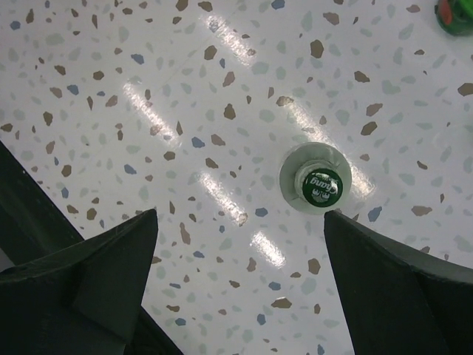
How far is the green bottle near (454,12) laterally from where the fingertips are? right: 216 mm
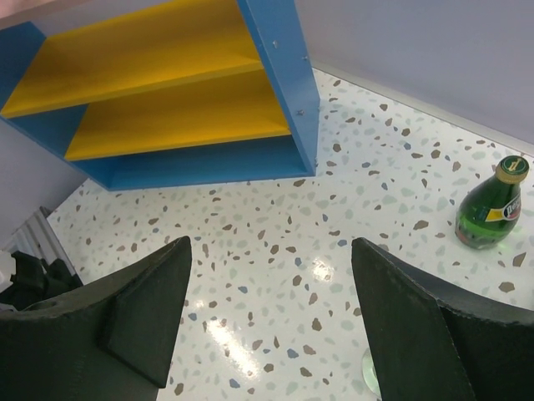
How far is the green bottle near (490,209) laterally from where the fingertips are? right: 261 mm
